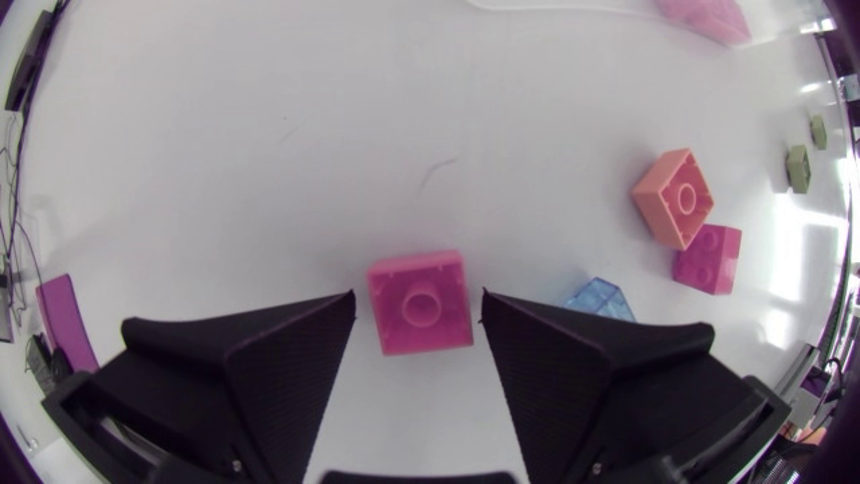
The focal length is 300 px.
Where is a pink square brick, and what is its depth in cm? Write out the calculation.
Pixel: (417, 283)
Endpoints: (374, 310), (466, 297)
Size in pixels = sqrt((466 - 374)**2 + (310 - 297)**2) = 93 px
Actual size ~ 3.1 cm
Depth = focal length * actual size / size in pixels = 300 * 3.1 / 93 = 10.0 cm
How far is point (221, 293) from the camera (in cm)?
12.4
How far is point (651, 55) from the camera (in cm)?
10.7
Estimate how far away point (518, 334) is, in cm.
8.0
